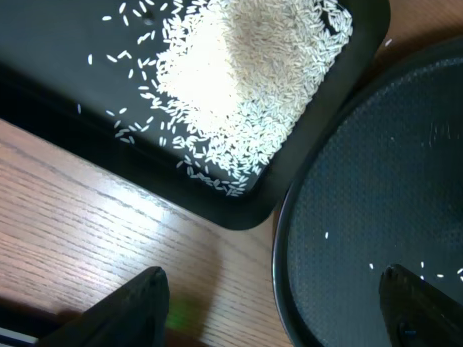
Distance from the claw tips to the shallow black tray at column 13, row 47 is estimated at 23cm.
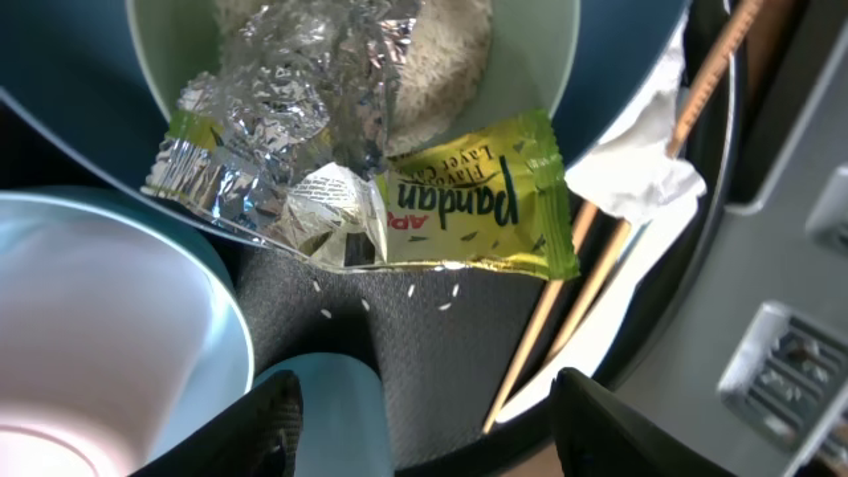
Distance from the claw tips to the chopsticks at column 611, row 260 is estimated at 17cm.
